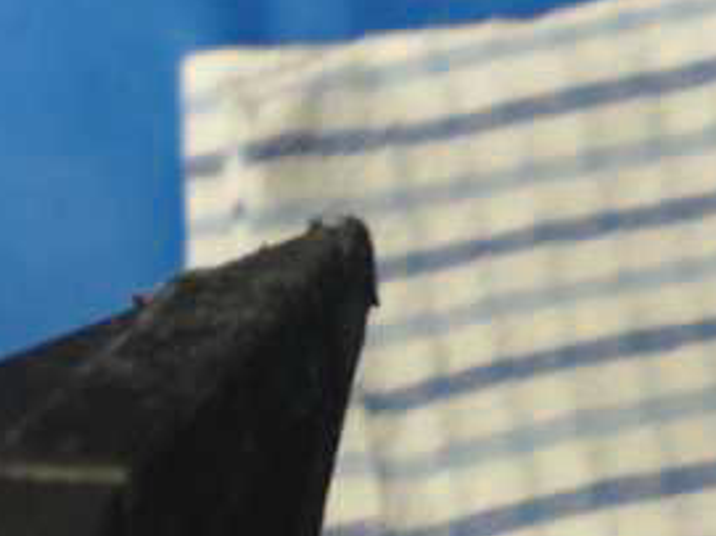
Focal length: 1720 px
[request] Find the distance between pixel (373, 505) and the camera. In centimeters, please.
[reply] 32.6 cm
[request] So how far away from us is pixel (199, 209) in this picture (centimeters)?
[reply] 36.0 cm
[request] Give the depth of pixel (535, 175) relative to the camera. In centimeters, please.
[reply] 34.7 cm
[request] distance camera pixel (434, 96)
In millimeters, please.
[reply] 358 mm
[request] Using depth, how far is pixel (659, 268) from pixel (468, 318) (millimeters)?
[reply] 39 mm
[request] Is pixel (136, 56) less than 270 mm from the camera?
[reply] no
